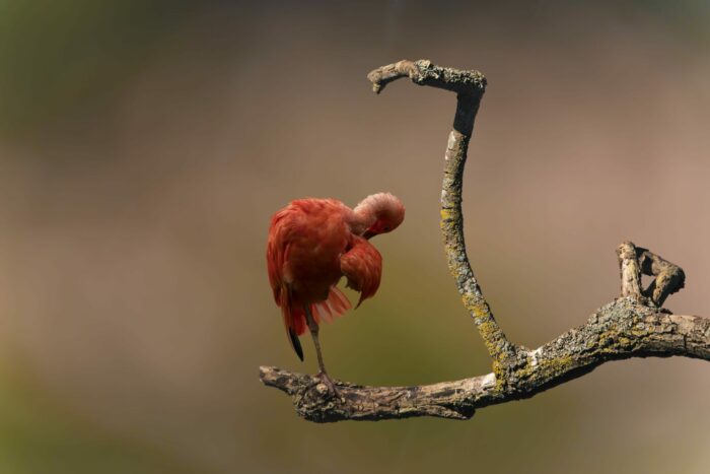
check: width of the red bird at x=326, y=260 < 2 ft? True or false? true
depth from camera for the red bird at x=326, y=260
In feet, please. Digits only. 7
